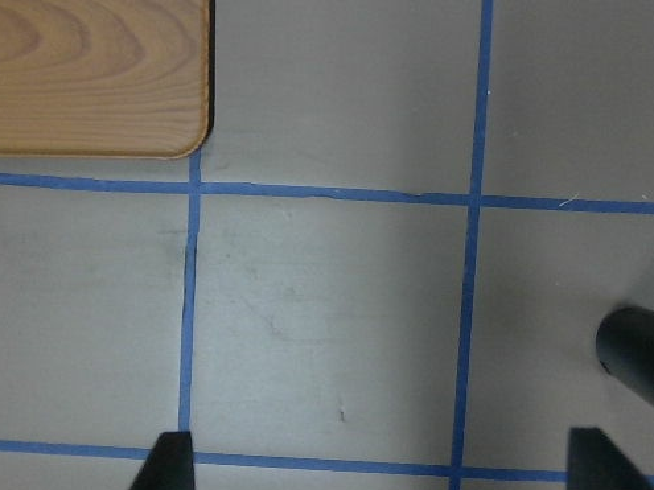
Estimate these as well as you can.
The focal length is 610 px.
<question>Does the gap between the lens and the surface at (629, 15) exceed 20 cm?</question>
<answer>yes</answer>
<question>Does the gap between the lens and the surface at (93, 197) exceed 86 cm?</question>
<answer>no</answer>
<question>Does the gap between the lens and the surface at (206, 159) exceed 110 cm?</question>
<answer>no</answer>
